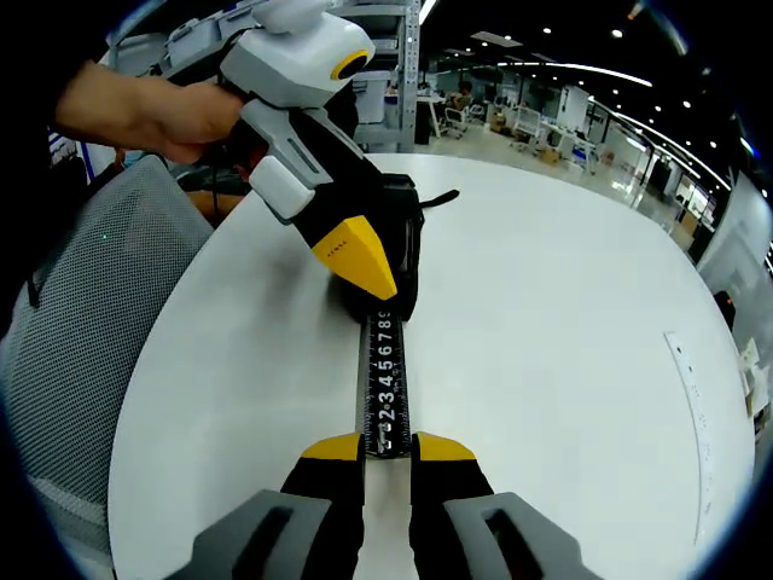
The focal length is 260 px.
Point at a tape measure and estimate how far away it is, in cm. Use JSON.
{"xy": [388, 422], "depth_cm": 11.4}
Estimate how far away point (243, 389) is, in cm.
14.5
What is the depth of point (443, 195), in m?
0.308
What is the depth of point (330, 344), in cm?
17.1
